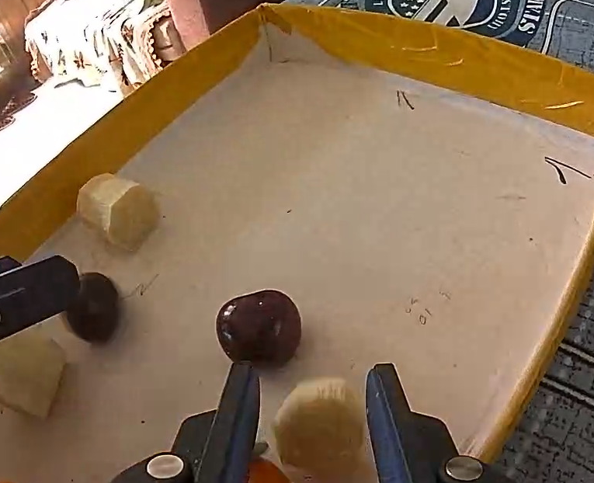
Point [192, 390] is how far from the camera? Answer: Estimated at 6.7 in.
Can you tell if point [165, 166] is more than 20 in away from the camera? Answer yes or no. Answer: no
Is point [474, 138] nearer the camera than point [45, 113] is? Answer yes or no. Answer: yes
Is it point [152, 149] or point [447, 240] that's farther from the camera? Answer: I'd go with point [152, 149].
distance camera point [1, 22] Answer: It's about 91.8 in away.
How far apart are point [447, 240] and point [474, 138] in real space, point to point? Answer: The distance is about 2.5 in.
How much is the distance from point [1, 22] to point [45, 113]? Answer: 36.0 in or so.
